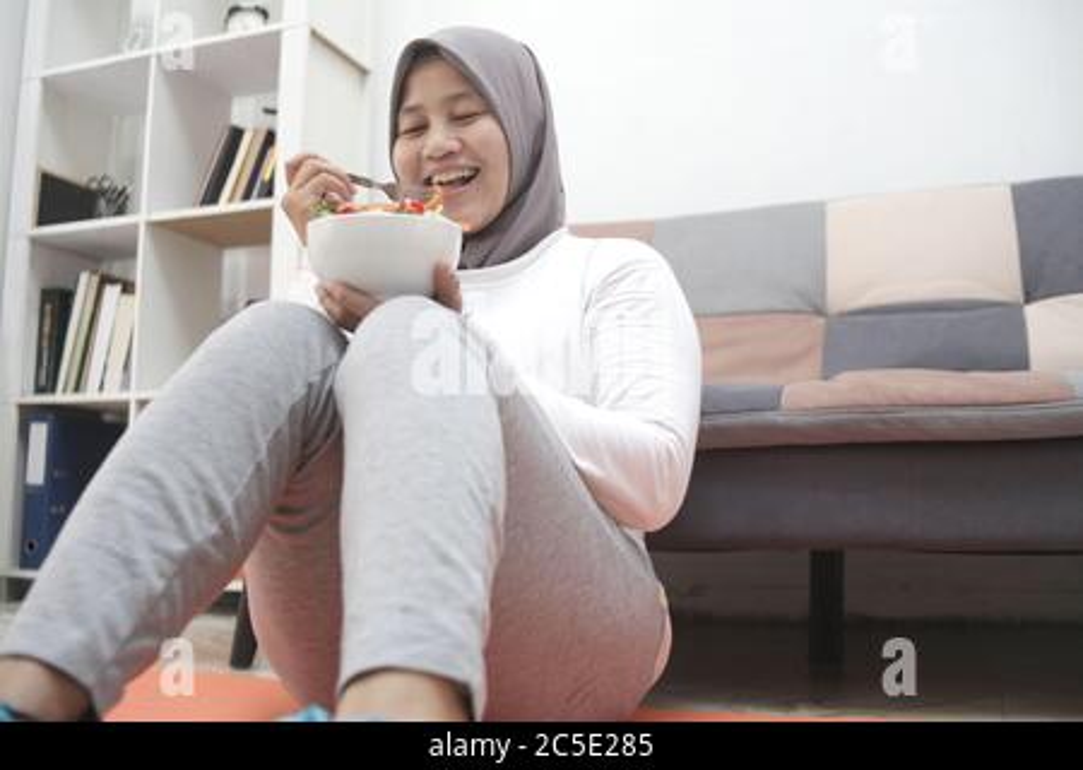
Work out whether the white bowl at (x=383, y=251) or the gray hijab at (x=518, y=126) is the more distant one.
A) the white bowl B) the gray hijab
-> B)
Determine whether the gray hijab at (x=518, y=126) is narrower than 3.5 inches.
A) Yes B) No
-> B)
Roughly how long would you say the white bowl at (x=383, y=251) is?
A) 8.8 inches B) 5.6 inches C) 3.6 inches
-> B)
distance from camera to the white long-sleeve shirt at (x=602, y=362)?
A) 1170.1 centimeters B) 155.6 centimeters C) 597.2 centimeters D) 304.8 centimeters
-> B)
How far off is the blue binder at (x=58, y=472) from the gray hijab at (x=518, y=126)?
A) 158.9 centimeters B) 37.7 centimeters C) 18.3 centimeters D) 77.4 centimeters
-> A)
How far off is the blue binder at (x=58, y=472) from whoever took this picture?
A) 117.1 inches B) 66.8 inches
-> A)
